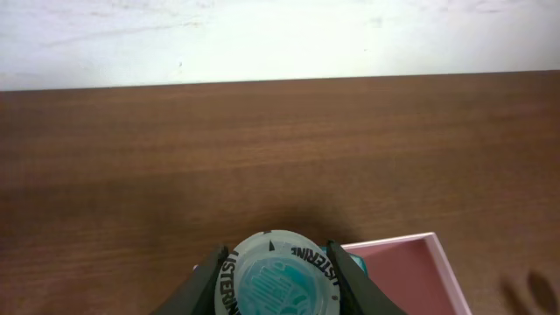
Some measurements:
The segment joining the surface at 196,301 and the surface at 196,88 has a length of 39 cm.
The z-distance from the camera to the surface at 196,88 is 42 cm.
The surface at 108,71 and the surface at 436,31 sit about 46 cm from each other.
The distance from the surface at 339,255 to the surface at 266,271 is 2 cm.
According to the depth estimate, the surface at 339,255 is 8 cm from the camera.
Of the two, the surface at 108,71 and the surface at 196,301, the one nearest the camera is the surface at 196,301.
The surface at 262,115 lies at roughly 40 cm from the camera.
